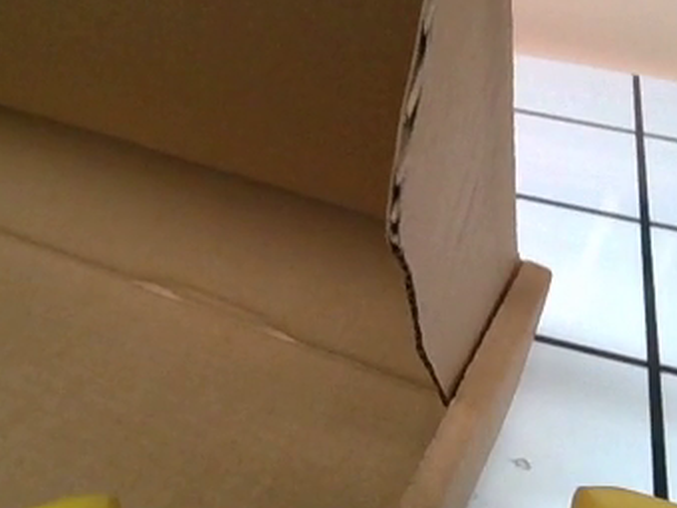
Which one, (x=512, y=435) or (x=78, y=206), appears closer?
(x=512, y=435)

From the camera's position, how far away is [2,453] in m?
0.21

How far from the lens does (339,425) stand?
0.22 metres

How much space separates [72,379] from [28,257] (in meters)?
0.07

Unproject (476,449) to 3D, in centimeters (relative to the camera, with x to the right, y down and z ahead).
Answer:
(3.0, 4.2, 17.1)

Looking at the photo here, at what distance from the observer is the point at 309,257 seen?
0.24 metres

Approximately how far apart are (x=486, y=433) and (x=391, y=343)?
0.203 ft

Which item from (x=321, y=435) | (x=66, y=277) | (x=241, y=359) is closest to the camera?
(x=321, y=435)

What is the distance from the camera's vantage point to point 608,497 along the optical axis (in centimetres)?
8.5

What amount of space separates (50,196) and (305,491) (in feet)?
0.47

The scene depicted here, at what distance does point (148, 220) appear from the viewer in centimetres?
26.1

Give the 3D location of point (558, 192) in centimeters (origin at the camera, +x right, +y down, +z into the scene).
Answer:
(10.0, -2.8, 35.9)

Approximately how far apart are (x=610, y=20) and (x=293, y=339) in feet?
1.26

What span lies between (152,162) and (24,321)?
0.07 metres

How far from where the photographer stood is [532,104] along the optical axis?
44.5 cm

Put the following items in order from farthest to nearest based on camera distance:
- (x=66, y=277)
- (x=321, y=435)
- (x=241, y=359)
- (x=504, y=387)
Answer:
(x=66, y=277)
(x=241, y=359)
(x=321, y=435)
(x=504, y=387)

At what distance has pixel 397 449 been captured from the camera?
0.715ft

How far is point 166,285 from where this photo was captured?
26.7 centimetres

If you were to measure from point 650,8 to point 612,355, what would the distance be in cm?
33.8

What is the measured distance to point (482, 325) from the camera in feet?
0.63

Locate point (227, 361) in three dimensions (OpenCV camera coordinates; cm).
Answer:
(-3.4, 3.3, 24.1)

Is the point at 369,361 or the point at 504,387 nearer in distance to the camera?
the point at 504,387

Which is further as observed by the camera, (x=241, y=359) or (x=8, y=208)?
(x=8, y=208)
